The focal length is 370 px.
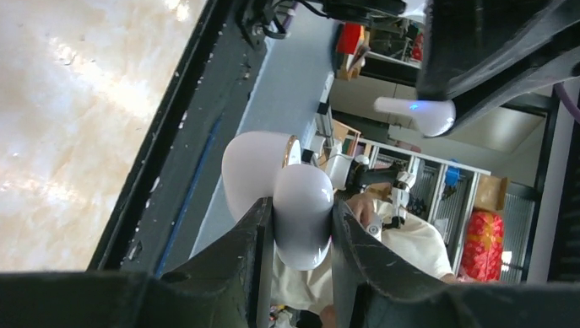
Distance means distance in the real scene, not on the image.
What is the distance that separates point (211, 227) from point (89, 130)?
25.2 cm

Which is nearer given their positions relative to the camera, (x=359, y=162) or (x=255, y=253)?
(x=255, y=253)

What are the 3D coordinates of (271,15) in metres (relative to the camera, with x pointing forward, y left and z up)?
(0.430, 0.022, 0.175)

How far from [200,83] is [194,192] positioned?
0.383 ft

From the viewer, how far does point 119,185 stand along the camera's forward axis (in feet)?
0.94

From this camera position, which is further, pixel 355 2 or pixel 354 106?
pixel 354 106

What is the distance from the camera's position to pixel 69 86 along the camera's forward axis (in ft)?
0.71

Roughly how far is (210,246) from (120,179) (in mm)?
220

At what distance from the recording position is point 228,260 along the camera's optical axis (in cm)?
8.6

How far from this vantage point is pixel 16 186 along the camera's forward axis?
20.4 centimetres

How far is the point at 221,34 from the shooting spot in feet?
1.21

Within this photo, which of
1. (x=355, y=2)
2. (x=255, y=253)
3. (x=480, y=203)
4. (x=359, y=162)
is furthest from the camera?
(x=480, y=203)

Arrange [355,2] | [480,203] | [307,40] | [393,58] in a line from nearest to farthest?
[355,2], [307,40], [480,203], [393,58]

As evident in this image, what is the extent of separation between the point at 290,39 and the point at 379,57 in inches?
176.14

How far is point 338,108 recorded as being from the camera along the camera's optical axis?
16.718 feet

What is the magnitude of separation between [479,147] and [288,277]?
4158mm

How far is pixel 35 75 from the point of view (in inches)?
7.73

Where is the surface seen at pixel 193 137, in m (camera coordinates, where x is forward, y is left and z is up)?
(0.370, 0.097, 0.027)

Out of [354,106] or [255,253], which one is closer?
[255,253]

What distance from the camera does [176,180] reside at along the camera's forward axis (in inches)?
14.25

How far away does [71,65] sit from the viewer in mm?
215

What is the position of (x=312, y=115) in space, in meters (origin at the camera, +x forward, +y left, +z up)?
(0.861, -0.054, 0.115)

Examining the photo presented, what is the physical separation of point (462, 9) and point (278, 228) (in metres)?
0.14
